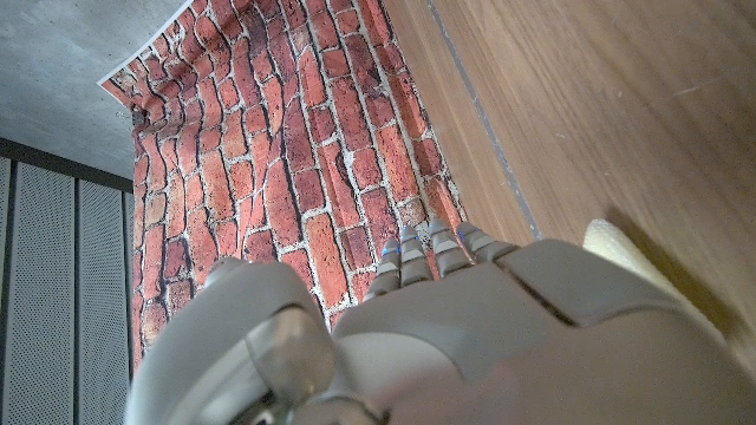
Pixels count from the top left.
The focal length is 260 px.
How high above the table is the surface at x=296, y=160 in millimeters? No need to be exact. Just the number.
313
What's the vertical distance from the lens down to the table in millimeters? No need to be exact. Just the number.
124
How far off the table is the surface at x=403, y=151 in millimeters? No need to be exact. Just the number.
80
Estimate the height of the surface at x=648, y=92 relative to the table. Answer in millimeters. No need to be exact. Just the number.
0
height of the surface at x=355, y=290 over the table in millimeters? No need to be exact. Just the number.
265
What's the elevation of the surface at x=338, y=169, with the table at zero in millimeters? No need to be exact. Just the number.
230
